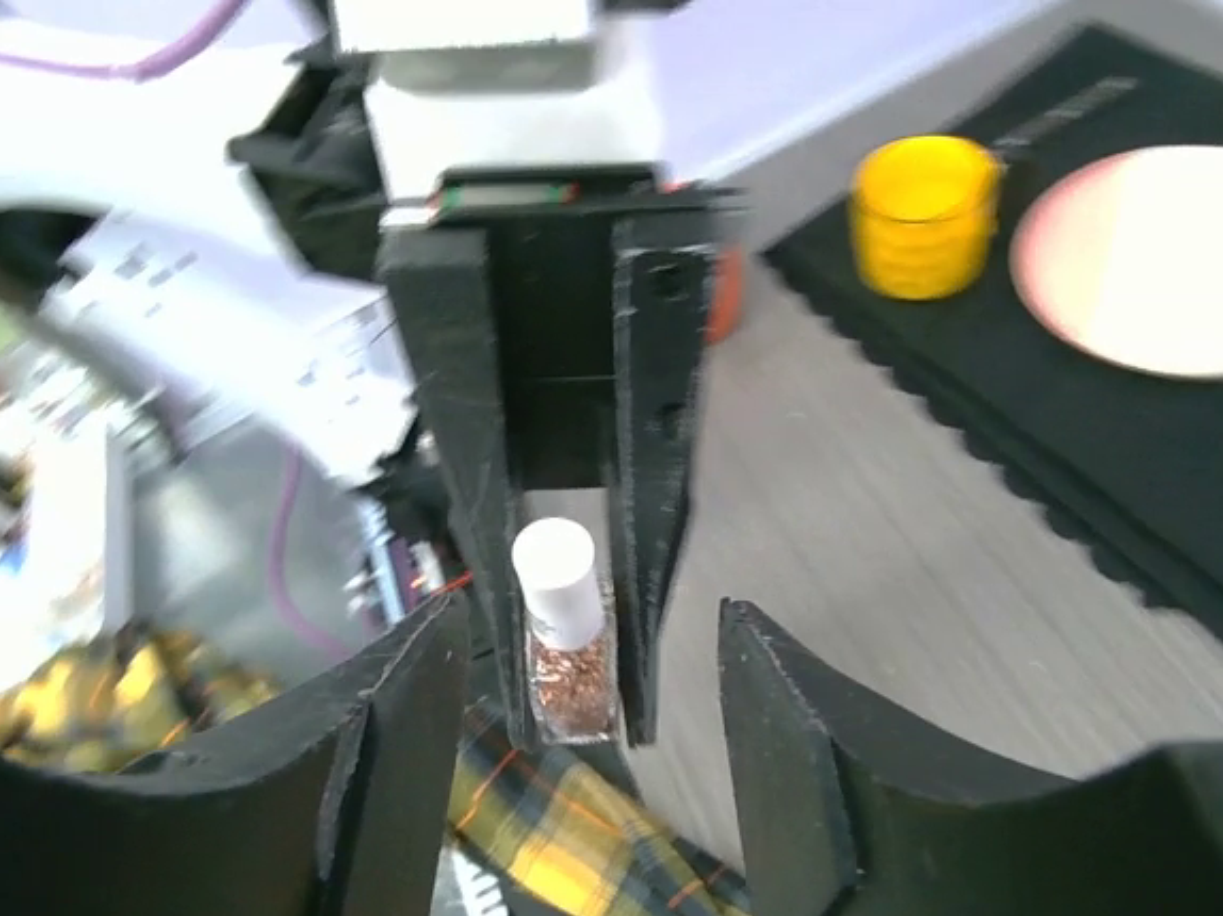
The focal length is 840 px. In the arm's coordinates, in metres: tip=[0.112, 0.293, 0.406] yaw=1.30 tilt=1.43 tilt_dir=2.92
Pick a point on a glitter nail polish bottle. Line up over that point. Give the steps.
Glitter nail polish bottle: pixel (569, 608)
Going straight down, the gripper lands at: (800, 891)
Gap right in the image ~ -0.007 m
Gap up in the image ~ 0.006 m
Image right, in the arm's axes = (cos(yaw), sin(yaw)) = (cos(1.30), sin(1.30)) = (0.267, 0.964)
Image up, in the arm's axes = (-sin(yaw), cos(yaw)) = (-0.964, 0.267)
Move = gap right * image right + gap up * image up = -0.007 * (0.267, 0.964) + 0.006 * (-0.964, 0.267) = (-0.008, -0.005) m
Target = tip + move = (0.112, 0.293) + (-0.008, -0.005) = (0.104, 0.288) m
Distance to move = sqrt((-0.008)**2 + (-0.005)**2) = 0.009 m
Lined up to begin with (within 0.02 m)? 0.009 < 0.02, so yes
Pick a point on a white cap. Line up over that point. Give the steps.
White cap: pixel (555, 548)
Going straight down, the gripper lands at: (800, 891)
Gap right in the image ~ -0.007 m
Gap up in the image ~ 0.015 m
Image right, in the arm's axes = (cos(yaw), sin(yaw)) = (cos(1.30), sin(1.30)) = (0.267, 0.964)
Image up, in the arm's axes = (-sin(yaw), cos(yaw)) = (-0.964, 0.267)
Move = gap right * image right + gap up * image up = -0.007 * (0.267, 0.964) + 0.015 * (-0.964, 0.267) = (-0.016, -0.003) m
Target = tip + move = (0.112, 0.293) + (-0.016, -0.003) = (0.096, 0.290) m
Distance to move = sqrt((-0.016)**2 + (-0.003)**2) = 0.016 m
Lined up to begin with (within 0.02 m)? 0.016 < 0.02, so yes
